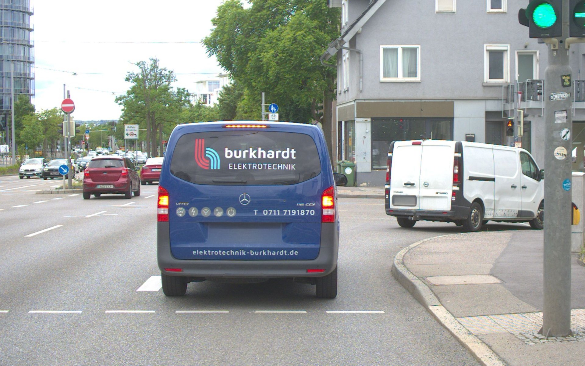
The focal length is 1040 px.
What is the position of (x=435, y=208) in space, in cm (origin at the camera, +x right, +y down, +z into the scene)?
(303, 61, 2184)

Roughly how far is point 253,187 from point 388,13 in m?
34.4

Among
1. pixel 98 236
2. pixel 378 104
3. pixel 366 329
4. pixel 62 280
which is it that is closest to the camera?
pixel 366 329

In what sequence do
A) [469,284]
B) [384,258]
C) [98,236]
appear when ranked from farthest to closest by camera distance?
[98,236] → [384,258] → [469,284]

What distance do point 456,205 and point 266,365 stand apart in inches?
562

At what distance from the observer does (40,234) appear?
19805mm

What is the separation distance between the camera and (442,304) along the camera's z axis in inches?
414

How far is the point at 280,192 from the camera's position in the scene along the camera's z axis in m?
9.91

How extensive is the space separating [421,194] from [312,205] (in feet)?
40.5

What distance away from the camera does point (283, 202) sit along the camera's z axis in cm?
998

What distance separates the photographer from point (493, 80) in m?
43.6

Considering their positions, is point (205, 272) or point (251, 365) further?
point (205, 272)

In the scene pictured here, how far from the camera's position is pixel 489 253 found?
50.8ft

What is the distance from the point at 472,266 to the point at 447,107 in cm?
3070

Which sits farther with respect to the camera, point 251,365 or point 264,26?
point 264,26

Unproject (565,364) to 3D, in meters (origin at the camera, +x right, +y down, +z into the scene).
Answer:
(1.99, 1.33, 7.56)

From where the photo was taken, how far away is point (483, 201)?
22.4m

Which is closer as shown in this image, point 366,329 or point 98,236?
point 366,329

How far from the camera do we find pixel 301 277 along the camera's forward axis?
9.92 metres

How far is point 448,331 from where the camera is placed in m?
9.28

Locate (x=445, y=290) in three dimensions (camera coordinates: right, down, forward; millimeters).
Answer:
(1655, 1183, 11173)

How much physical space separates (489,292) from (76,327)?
14.3ft

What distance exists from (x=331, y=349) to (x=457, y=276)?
4.26 m
